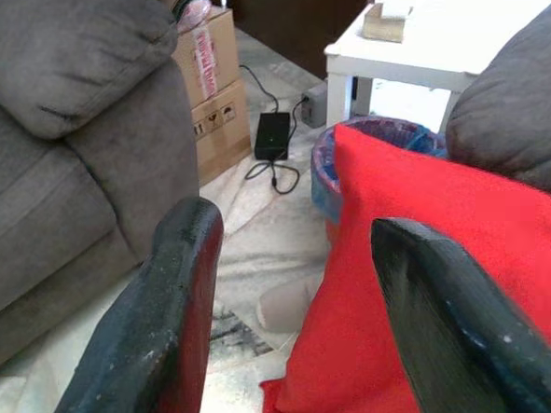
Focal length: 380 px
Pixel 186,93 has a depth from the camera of 67.8 centimetres.
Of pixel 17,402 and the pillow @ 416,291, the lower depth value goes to the pillow @ 416,291.
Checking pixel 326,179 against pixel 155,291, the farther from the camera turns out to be pixel 326,179.
